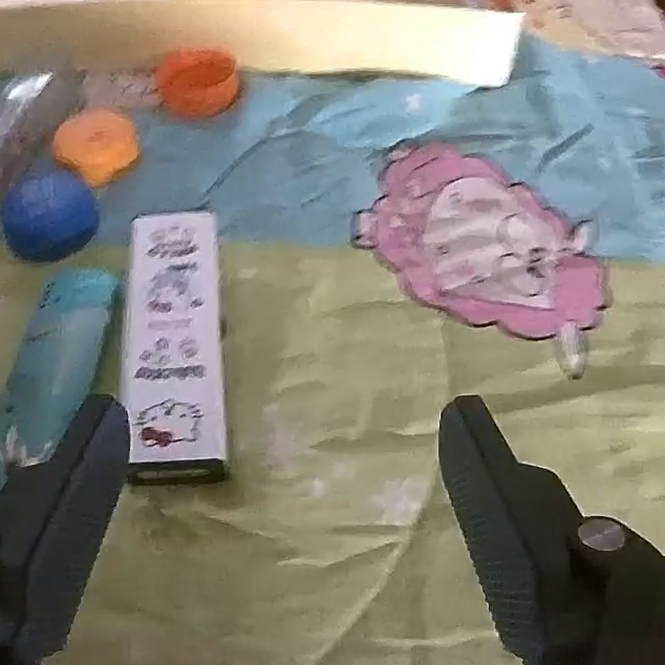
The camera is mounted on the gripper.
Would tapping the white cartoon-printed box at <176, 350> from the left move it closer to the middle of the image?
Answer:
yes
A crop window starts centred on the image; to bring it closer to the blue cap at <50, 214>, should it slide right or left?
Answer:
left
